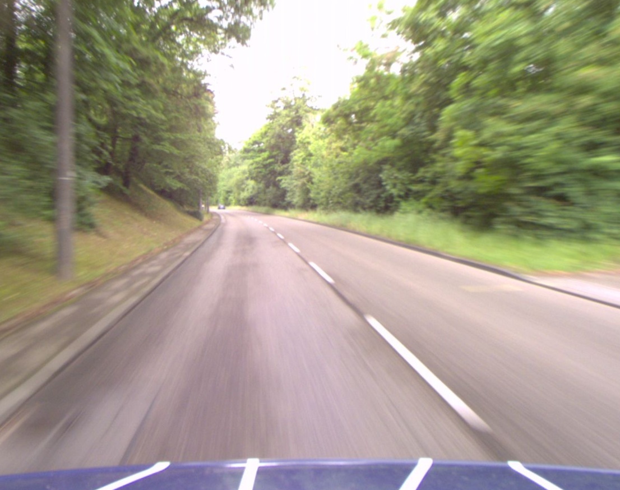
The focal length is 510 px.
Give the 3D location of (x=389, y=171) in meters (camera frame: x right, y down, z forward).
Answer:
(3.30, -3.27, 22.61)

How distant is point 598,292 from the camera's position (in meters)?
8.93

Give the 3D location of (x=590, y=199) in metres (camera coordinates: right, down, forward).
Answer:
(5.93, -1.04, 11.70)

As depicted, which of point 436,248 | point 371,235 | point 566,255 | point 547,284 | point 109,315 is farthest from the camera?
point 371,235

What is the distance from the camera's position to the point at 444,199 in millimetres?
21320

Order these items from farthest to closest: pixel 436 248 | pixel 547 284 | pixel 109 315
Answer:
pixel 436 248, pixel 547 284, pixel 109 315

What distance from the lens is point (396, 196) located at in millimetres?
22325

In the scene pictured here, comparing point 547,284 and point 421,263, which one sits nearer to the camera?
point 547,284

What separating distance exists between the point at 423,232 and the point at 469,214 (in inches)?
192

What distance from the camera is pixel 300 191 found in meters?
48.8

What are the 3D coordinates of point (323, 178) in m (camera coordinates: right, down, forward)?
(0.77, -4.84, 36.59)

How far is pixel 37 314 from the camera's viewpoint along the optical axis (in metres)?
6.92

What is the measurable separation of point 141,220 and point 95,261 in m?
9.96

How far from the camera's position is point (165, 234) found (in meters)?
20.9

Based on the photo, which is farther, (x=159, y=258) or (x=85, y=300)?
(x=159, y=258)

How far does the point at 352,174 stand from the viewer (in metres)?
29.0

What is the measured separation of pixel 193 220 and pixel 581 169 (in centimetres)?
2609

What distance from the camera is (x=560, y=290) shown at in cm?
928

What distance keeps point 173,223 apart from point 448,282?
18.8 m

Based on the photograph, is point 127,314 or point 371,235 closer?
point 127,314

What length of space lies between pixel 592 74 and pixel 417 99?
29.2 ft

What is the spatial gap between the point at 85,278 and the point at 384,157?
1777 cm

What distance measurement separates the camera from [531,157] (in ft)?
39.3
